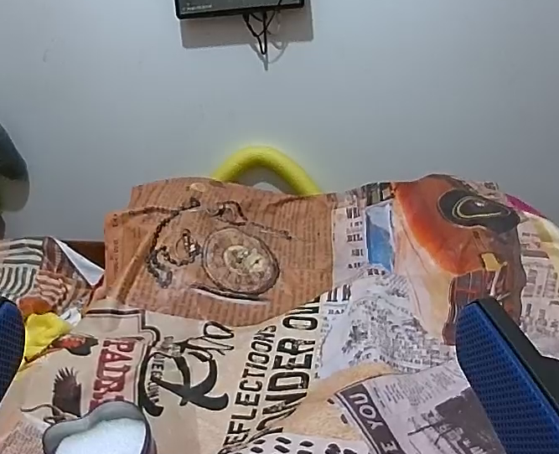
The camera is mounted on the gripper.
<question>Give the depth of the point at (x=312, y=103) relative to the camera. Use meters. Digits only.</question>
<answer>1.59</answer>
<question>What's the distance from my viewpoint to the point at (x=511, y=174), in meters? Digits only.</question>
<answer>1.60</answer>
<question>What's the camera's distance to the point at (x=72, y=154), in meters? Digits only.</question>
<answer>1.75</answer>
